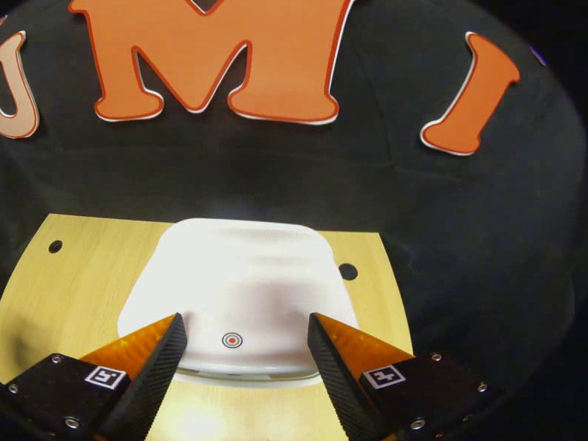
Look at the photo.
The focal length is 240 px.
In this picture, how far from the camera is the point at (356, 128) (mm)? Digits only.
321
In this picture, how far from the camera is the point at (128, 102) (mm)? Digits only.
225
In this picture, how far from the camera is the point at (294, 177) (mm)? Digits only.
414
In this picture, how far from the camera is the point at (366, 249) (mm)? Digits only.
585
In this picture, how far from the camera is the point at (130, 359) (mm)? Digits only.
70
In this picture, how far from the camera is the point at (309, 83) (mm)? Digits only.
246
